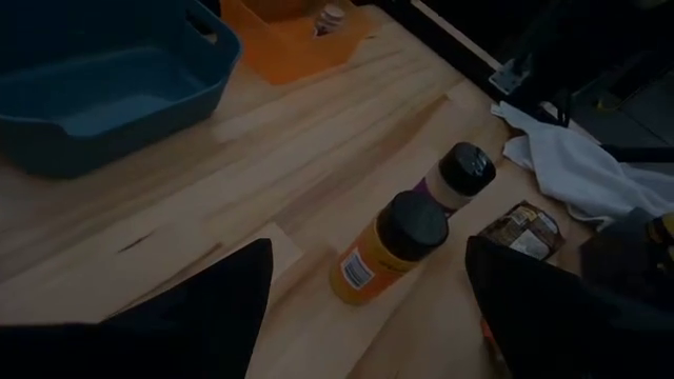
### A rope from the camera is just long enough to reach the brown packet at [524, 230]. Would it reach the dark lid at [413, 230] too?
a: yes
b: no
a: yes

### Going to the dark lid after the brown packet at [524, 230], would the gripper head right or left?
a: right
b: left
b: left

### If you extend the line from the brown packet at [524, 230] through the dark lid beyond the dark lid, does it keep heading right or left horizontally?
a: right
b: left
b: left

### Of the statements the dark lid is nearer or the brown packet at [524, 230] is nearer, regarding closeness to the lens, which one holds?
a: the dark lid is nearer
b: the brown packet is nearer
a: the dark lid is nearer

